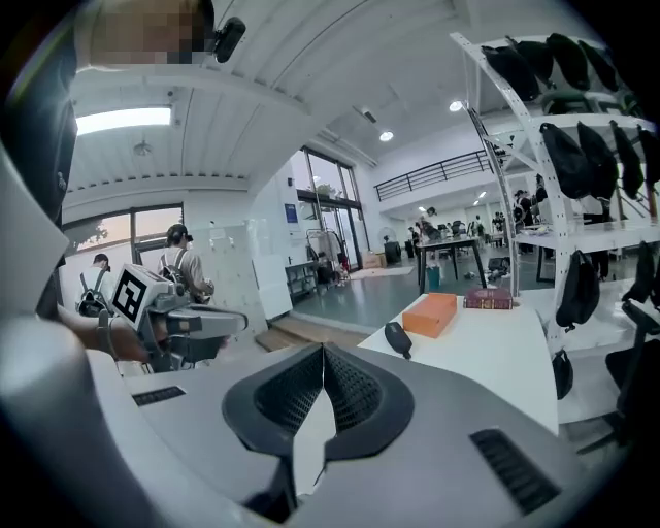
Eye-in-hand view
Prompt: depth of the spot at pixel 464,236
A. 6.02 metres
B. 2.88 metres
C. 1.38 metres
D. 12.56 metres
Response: C.

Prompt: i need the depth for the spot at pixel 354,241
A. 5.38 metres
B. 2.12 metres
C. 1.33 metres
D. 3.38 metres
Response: A.

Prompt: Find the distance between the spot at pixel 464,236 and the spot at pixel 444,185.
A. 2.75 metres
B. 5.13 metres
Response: B.

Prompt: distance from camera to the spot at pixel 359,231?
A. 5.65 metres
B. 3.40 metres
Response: A.

